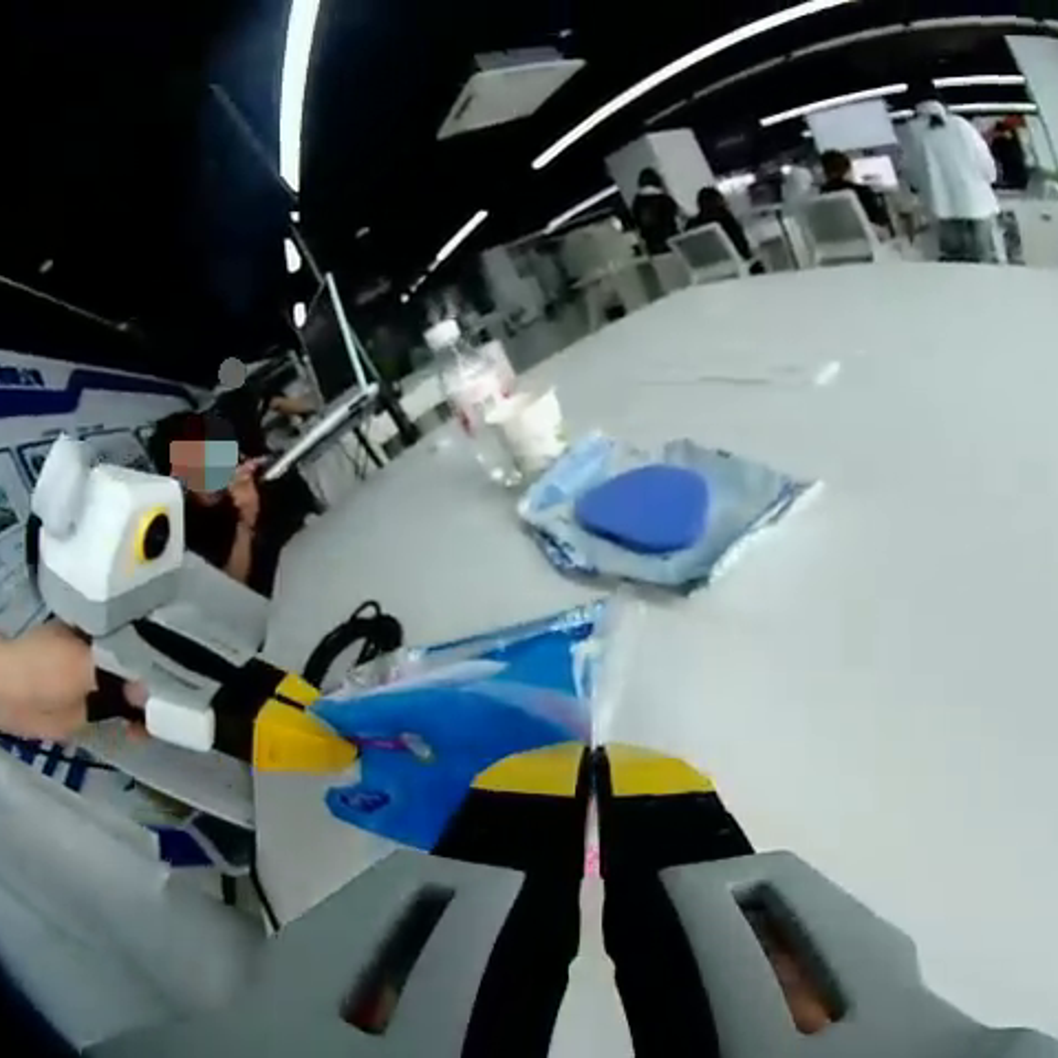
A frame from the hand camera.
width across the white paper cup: 56mm
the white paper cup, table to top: 81mm
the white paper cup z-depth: 374mm
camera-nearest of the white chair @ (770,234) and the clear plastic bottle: The clear plastic bottle
